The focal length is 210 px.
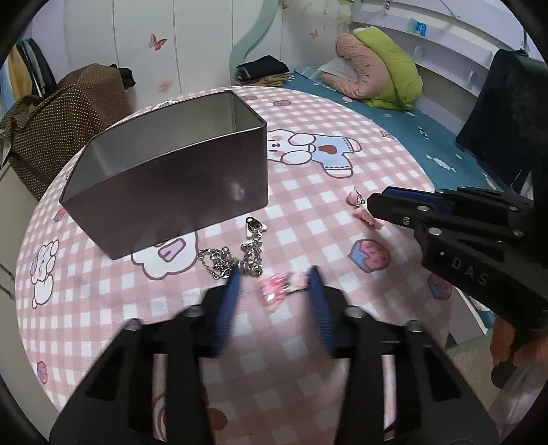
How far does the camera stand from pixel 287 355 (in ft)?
0.321

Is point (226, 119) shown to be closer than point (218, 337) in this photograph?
No

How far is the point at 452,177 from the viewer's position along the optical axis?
0.676 meters

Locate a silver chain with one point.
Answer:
(233, 262)

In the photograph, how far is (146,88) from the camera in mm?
1007

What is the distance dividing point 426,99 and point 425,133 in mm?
523

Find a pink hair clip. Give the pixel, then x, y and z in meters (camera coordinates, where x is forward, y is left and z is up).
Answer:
(275, 287), at (0.121, -0.001, -0.040)

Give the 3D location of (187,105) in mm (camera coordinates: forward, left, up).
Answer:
(157, 78, 103)

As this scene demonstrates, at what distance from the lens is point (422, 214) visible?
0.305 ft

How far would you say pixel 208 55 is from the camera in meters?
1.062

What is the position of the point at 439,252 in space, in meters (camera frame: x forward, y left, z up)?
(0.067, -0.069, -0.014)

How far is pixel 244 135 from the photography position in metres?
0.110

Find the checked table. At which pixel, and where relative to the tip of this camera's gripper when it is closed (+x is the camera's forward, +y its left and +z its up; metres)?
[342,212], offset (0.031, -0.055, 0.041)

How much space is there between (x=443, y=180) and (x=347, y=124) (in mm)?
718

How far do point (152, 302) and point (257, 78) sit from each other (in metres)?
1.400

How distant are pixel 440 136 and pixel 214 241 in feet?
4.767

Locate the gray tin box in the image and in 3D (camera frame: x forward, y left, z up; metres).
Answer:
(164, 174), at (0.104, 0.061, 0.025)

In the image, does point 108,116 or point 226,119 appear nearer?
point 226,119

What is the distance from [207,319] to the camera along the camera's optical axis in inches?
3.01

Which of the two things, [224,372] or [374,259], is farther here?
[374,259]

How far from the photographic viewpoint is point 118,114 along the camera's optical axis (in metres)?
0.666
